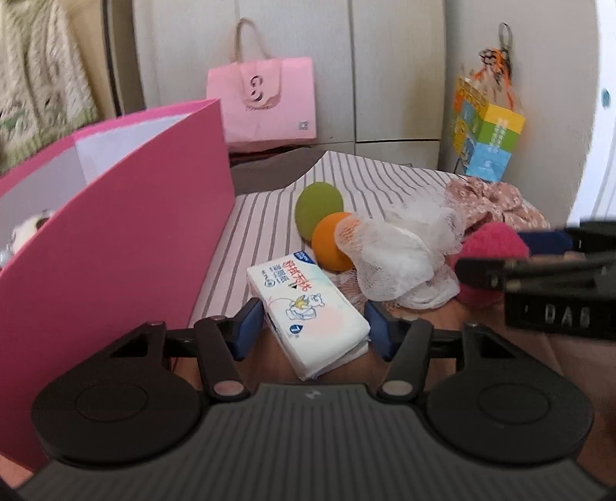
The white tissue pack has a width of 42 mm.
The actual distance between the orange ball seen at (331, 247) and the pink box seen at (116, 239) is close to 124 mm.
From the lens, the pink box is about 98 mm away.
Measured from the camera, the farther of the white tissue pack and the orange ball is the orange ball.
